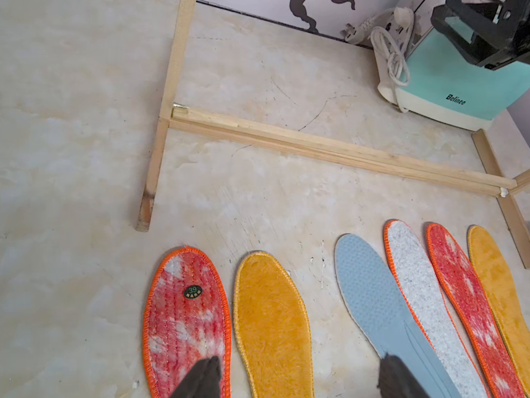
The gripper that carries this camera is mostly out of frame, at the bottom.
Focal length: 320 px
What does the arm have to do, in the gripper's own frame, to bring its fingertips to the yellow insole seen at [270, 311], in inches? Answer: 1.0 inches left, then 6.5 inches down, then 7.3 inches forward
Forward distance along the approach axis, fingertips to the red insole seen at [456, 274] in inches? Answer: 11.8 inches
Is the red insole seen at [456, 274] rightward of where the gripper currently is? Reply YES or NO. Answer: YES
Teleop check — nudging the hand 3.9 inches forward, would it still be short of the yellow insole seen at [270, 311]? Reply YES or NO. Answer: YES
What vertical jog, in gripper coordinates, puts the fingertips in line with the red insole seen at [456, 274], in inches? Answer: 8.4 inches down
